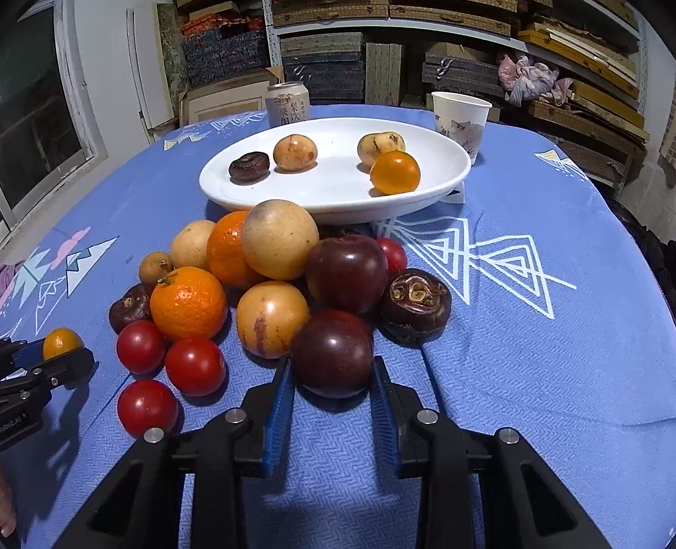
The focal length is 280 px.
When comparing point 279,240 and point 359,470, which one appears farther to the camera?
point 279,240

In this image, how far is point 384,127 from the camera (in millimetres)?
320

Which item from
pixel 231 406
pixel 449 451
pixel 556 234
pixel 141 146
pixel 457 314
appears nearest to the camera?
pixel 449 451

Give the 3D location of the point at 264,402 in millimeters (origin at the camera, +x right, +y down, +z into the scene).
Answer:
(-24, 42, 81)

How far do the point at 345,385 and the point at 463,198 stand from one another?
207 mm

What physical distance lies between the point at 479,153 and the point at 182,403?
1.391 feet

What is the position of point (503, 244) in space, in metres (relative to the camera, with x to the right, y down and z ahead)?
(0.129, -0.025, 0.189)

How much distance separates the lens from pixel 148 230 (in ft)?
0.787

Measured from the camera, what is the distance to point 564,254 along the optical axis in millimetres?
178

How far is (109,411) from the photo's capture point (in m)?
0.108

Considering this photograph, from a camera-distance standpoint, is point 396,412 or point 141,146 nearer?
point 396,412

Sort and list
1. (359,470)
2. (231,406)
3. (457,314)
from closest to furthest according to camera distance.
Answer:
(359,470)
(231,406)
(457,314)

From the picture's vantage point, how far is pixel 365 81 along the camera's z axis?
108.4cm

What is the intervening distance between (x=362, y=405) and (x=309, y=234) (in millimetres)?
85

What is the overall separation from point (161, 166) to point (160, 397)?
0.436 metres

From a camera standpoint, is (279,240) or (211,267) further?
(211,267)

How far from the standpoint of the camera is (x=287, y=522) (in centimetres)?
7.8

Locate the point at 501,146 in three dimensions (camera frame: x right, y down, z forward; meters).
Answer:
(0.261, -0.209, 0.355)

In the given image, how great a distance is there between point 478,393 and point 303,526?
0.324 feet

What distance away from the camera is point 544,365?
11.6cm

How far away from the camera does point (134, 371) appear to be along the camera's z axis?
0.118m

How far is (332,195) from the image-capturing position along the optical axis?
0.747ft

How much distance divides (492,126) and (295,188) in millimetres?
457
